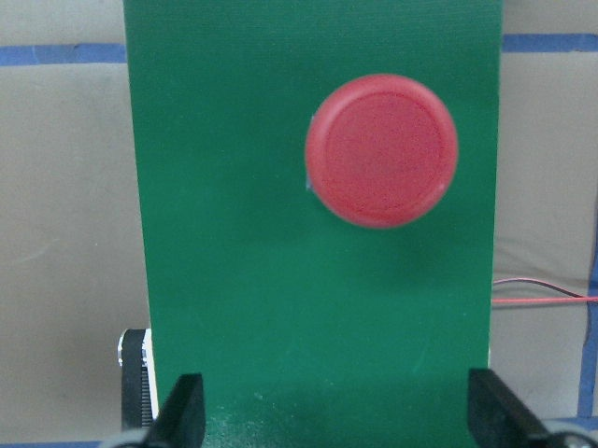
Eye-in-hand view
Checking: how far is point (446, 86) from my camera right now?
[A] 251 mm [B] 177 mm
[B]

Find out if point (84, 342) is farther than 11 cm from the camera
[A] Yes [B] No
[A]

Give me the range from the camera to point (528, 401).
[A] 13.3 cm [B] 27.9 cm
[B]

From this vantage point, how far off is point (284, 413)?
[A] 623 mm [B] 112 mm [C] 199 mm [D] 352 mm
[C]

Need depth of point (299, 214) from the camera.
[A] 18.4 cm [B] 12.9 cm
[A]

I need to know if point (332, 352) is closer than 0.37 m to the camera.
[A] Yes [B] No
[A]

